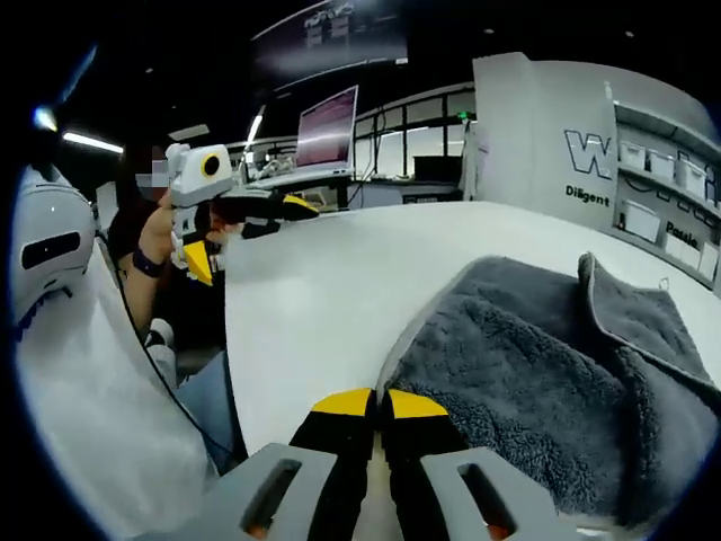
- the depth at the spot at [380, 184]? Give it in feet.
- 7.7 feet.
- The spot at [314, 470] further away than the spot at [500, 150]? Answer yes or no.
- No
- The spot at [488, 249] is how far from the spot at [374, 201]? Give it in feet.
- Close to 7.4 feet.
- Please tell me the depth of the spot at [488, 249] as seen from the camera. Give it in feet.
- The depth is 1.2 feet.
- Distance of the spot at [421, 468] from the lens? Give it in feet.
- 0.2 feet or so.
